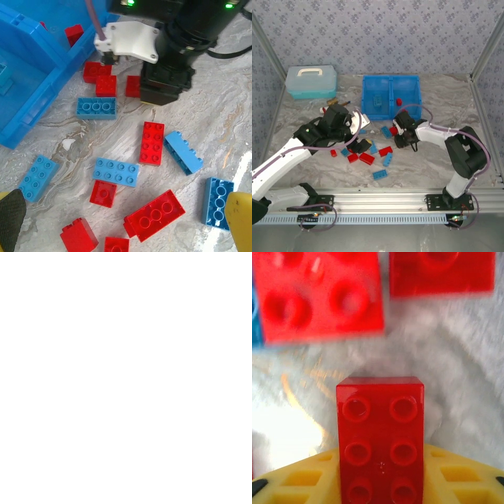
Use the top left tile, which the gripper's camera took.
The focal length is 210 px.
<question>The gripper must shift which way to line up with the red eight-stud brick at x=152, y=143, left or right? Tell me briefly.</question>
<answer>Right for the red eight-stud brick at x=152, y=143.</answer>
<question>What is the depth gap between the gripper fingertips and the red eight-stud brick at x=152, y=143, along the approach direction only in centimeters? Tell me briefly.</question>
<answer>About 20.0 cm along the axis.</answer>
<question>How far to go forward till I'm level with the tilted blue brick at x=182, y=152 in centimeters? Tell me briefly.</question>
<answer>17.8 cm along the approach axis.</answer>
